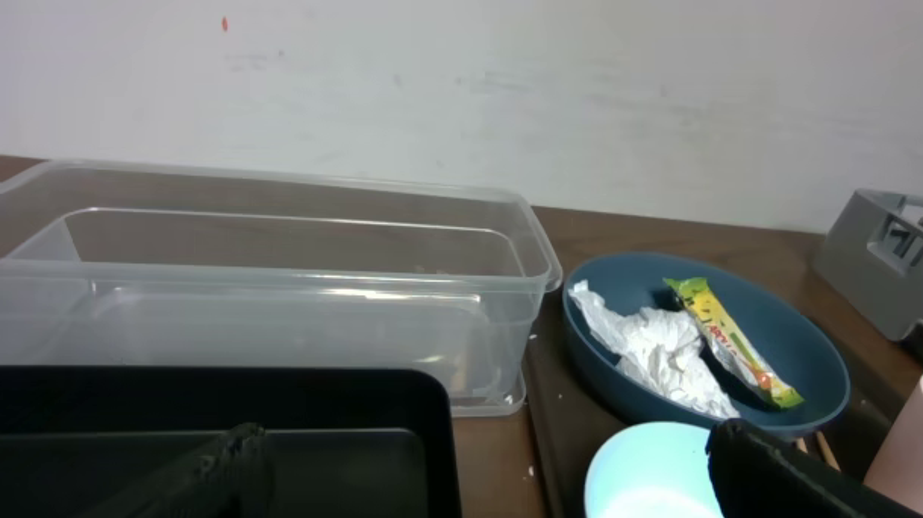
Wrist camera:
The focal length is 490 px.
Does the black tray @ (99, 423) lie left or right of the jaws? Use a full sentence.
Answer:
With the gripper as reference, the black tray sits to the left.
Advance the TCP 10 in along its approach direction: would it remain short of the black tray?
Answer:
no
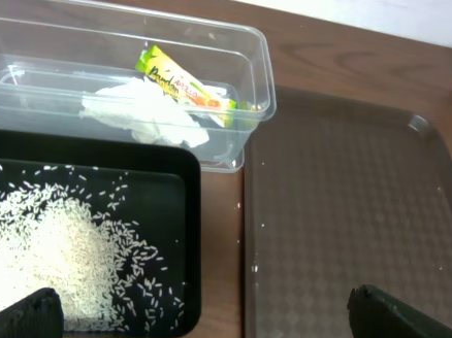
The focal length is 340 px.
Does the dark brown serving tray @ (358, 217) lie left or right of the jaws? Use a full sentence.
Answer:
With the gripper as reference, the dark brown serving tray @ (358, 217) sits to the right.
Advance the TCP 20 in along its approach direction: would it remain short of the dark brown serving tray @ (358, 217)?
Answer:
no
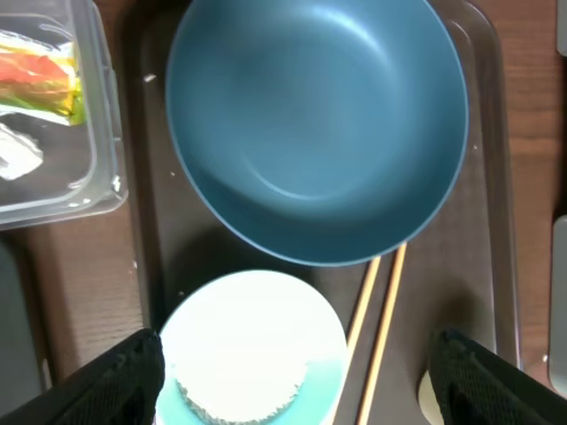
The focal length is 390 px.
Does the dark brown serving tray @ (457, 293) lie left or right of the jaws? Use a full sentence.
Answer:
With the gripper as reference, the dark brown serving tray sits to the right.
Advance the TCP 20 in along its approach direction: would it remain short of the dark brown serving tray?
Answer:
no
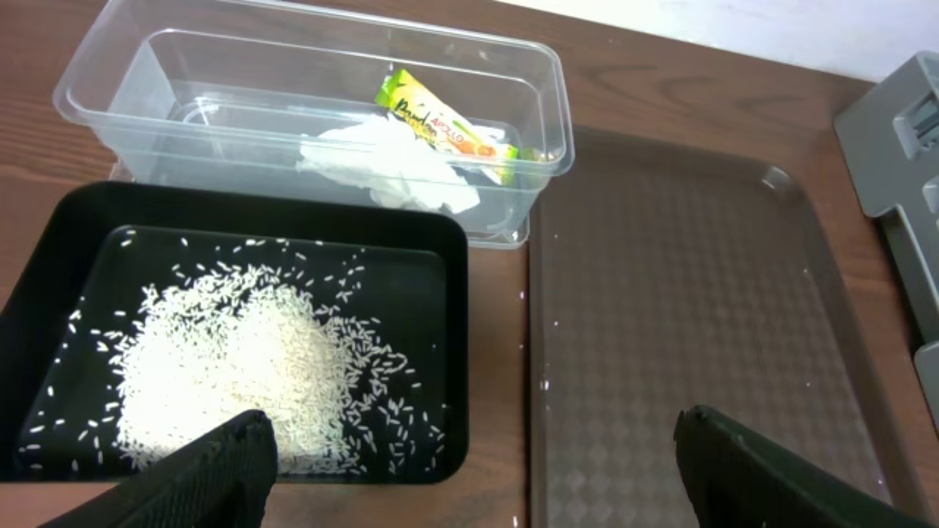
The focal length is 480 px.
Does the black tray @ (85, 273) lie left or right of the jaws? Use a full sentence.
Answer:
With the gripper as reference, the black tray @ (85, 273) sits to the left.
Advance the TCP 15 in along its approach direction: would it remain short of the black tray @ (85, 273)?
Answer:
no
